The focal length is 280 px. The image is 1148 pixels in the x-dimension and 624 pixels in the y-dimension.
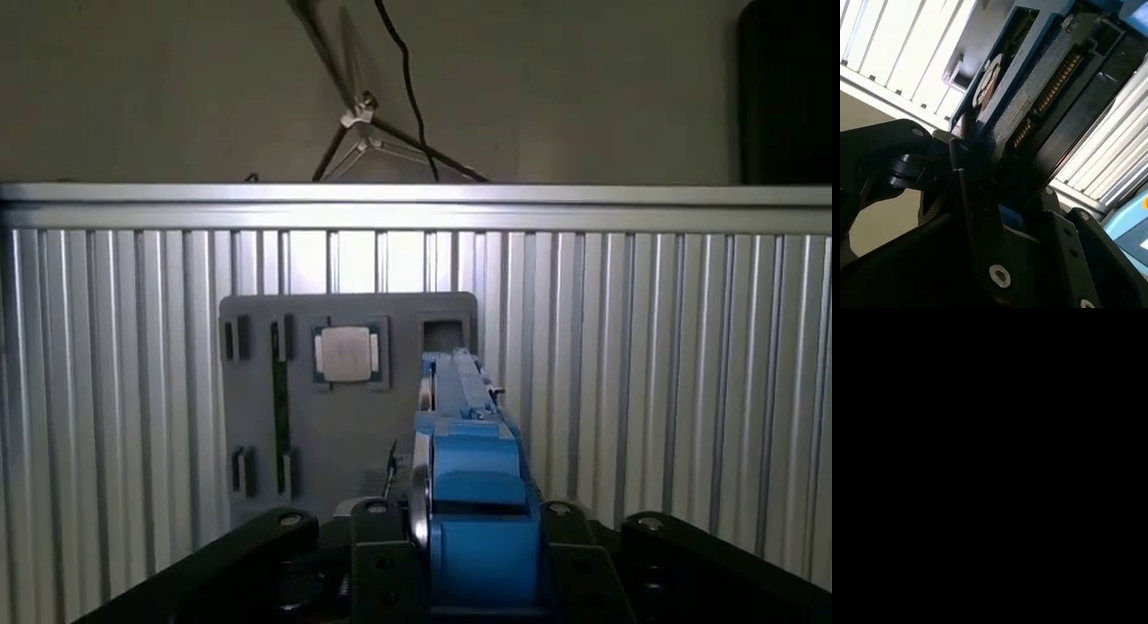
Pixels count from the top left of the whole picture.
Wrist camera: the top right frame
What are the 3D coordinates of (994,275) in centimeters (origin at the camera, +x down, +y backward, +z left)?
(2.9, -6.6, 0.0)

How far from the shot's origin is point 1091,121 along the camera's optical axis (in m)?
0.10

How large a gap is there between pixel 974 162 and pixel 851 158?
49mm

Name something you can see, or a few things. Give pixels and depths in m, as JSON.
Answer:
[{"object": "disk", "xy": [1044, 73], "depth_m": 0.111}]

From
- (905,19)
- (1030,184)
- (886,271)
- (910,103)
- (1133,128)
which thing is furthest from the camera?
(1133,128)

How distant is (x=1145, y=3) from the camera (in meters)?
0.08

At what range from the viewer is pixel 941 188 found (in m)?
0.11

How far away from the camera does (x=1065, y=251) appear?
0.09m

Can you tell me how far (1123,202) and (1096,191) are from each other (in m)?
0.05

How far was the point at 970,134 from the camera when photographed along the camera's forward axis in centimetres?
15.0

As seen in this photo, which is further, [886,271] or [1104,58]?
[1104,58]

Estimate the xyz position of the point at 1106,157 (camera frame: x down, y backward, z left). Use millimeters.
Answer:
(5, -471, -188)

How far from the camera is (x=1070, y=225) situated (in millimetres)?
103

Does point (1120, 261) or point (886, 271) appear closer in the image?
point (886, 271)

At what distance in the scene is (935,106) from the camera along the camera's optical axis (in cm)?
40.9

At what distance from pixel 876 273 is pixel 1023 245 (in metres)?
0.05

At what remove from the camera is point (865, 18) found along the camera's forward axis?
344mm

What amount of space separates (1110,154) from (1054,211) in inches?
15.51
